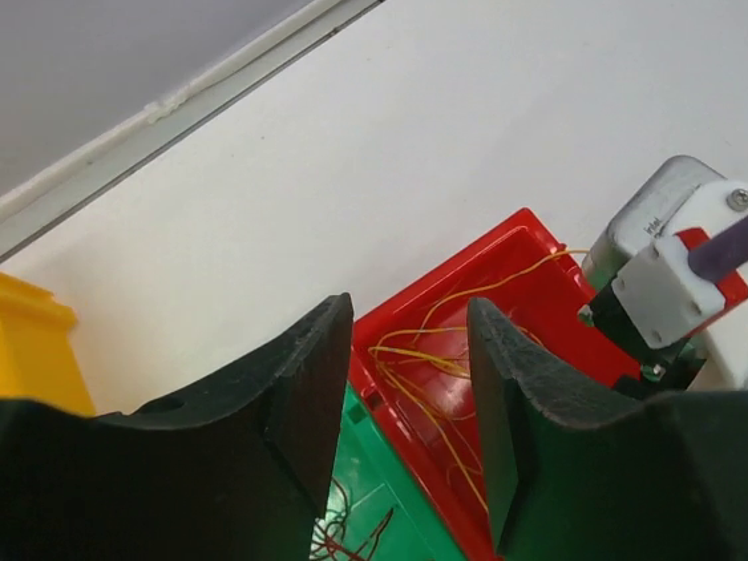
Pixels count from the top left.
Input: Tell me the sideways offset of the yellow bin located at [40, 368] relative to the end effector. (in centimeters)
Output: 19.1 centimeters to the left
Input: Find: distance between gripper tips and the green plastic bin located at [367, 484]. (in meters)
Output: 0.182 meters
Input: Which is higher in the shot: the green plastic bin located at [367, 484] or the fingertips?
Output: the fingertips
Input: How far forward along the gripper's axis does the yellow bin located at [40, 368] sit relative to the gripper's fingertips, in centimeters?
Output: 3.6 centimeters
